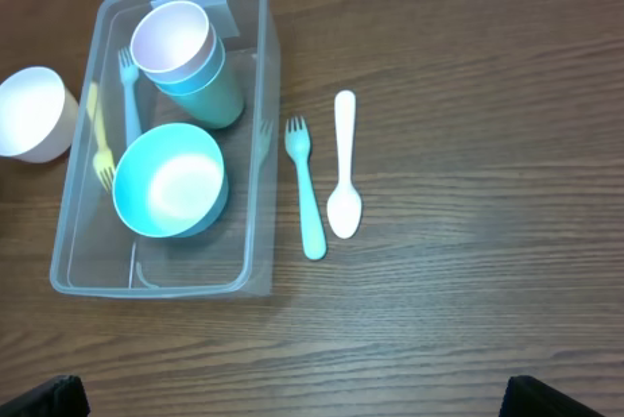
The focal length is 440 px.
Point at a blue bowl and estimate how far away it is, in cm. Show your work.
Location: (170, 190)
Edges: (170, 124), (170, 236)
Apparent size = 236 - 124 = 112 px
Physical size ~ 11.4 cm
Distance from the camera = focal length * physical size / apparent size = 440 * 11.4 / 112 = 44.8 cm
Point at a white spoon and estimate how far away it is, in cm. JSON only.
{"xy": [342, 203], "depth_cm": 42.6}
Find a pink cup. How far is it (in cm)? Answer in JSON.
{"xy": [173, 42], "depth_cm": 39.2}
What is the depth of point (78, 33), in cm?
60.2
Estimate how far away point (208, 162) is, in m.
0.457
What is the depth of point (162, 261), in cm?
46.5
